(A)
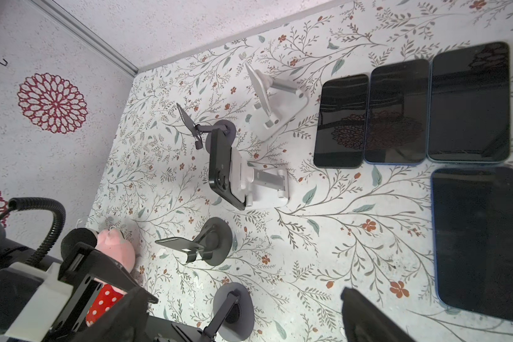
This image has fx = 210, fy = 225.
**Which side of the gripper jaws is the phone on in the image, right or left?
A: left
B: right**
B

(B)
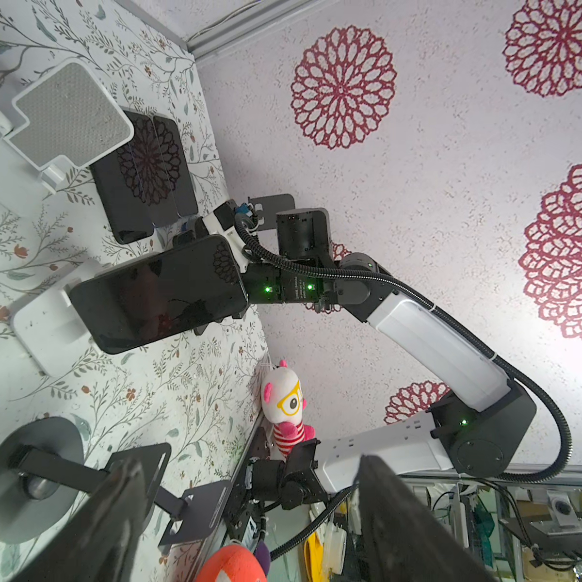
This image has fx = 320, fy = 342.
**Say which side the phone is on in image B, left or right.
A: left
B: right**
A

